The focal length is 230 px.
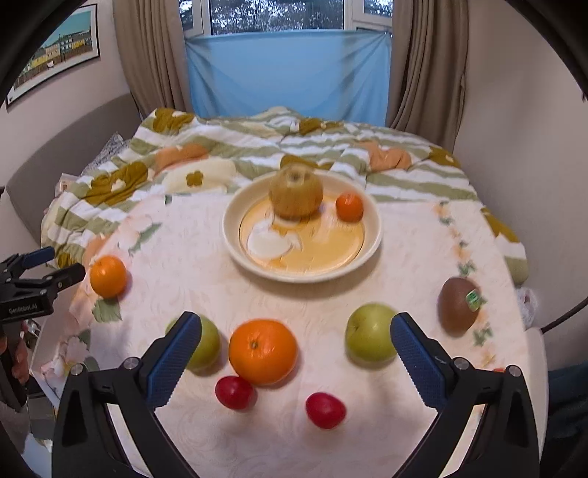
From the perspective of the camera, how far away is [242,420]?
15.4 centimetres

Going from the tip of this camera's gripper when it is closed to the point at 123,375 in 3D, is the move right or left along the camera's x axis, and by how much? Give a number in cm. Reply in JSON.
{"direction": "left", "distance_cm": 6.1}

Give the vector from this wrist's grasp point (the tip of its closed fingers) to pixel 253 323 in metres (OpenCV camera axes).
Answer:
(-0.035, 0.023, 0.048)

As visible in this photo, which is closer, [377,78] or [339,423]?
[339,423]

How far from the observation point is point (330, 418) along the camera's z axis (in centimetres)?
13.9

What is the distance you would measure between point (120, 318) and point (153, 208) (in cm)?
21.7

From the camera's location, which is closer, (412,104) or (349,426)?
(349,426)

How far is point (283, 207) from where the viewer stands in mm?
284

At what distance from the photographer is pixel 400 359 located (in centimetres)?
18.5

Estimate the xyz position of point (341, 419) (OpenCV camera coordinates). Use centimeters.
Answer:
(3.8, 13.4, 14.1)

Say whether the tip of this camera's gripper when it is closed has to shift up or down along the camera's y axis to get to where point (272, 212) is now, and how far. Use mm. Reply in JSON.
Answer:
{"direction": "up", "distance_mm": 91}

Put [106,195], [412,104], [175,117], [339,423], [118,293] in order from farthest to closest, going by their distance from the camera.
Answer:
[412,104] → [175,117] → [106,195] → [118,293] → [339,423]

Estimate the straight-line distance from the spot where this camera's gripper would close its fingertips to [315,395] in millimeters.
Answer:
87

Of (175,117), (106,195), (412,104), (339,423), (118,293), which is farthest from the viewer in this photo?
(412,104)

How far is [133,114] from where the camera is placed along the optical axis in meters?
1.06

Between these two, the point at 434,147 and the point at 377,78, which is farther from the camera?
the point at 377,78

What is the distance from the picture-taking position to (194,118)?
84.0cm

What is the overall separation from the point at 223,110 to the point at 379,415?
5.649ft

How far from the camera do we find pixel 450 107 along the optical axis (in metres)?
0.88

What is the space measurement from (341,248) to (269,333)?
144mm

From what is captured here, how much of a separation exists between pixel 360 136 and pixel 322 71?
0.64m

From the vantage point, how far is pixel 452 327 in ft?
0.60

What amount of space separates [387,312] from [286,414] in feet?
0.41

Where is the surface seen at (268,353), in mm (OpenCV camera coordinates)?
(-20, 78, 159)

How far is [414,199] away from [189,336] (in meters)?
0.72

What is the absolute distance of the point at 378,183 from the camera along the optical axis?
0.71 meters

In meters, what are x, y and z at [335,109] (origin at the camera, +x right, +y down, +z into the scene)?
(0.268, -0.924, 1.246)
